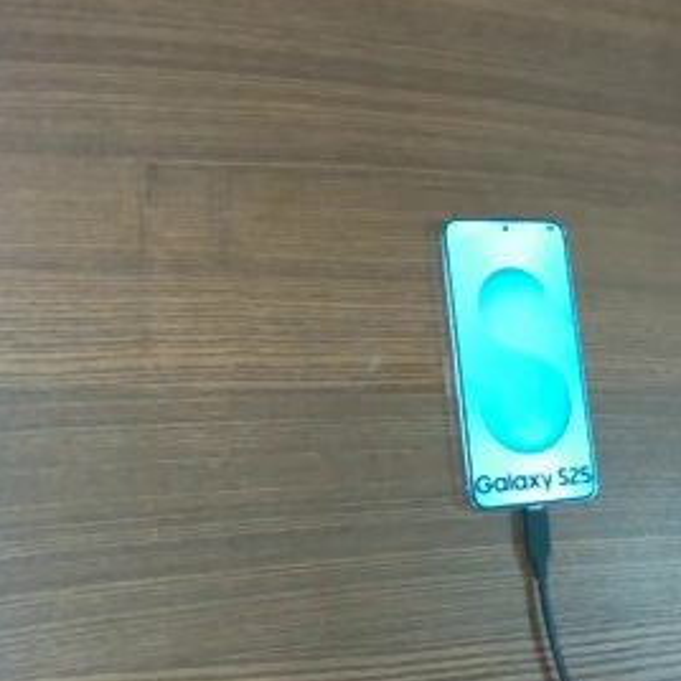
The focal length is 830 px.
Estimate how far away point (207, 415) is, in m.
0.365
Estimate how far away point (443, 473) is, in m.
0.400
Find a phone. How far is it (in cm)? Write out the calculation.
Location: (506, 257)
Endpoints: (503, 219), (534, 505)
Size in the image = √((534 - 503)² + (505 - 219)²) = 288 px
True size ≈ 14.5 cm
Distance = focal length · true size / size in the image = 830 · 14.5 / 288 = 41.8 cm
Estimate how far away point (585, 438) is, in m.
0.420
